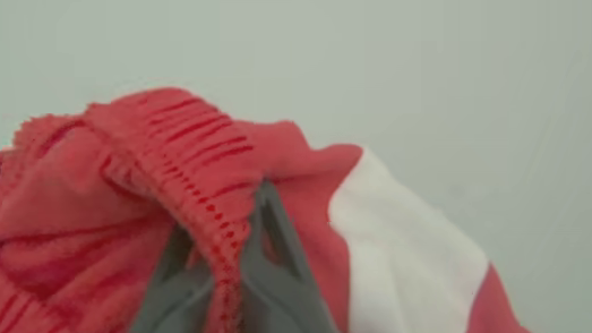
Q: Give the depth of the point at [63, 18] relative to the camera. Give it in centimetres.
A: approximately 37.8 centimetres
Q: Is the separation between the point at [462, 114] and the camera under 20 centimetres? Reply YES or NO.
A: NO
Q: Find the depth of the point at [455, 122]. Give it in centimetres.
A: approximately 43.6 centimetres
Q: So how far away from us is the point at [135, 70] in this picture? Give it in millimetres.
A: approximately 393 millimetres
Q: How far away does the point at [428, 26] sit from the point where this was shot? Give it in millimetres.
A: approximately 418 millimetres
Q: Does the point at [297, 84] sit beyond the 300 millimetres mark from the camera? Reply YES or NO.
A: YES
